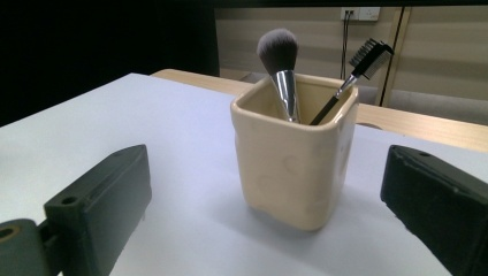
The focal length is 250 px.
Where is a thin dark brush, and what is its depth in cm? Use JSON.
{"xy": [276, 44], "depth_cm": 20.7}
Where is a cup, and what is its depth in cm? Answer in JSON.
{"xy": [291, 154], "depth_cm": 16.8}
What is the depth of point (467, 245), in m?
0.063
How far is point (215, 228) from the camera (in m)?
0.227
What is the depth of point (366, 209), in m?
0.227
